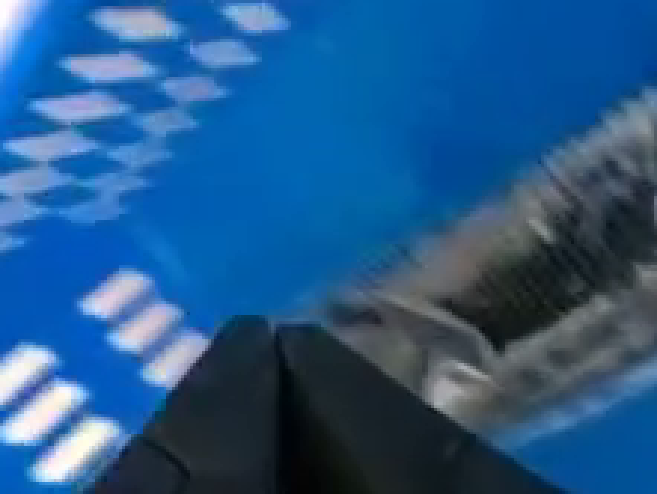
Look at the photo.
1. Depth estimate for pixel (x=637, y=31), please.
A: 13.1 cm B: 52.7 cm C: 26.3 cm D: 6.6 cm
A
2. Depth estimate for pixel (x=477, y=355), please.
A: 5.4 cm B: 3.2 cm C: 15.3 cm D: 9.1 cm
C
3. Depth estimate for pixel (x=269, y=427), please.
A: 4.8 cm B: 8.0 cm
B
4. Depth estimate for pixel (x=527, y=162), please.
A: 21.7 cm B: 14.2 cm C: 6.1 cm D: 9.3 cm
B
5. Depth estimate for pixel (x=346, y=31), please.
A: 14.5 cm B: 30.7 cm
A
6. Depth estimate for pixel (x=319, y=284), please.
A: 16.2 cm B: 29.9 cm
A
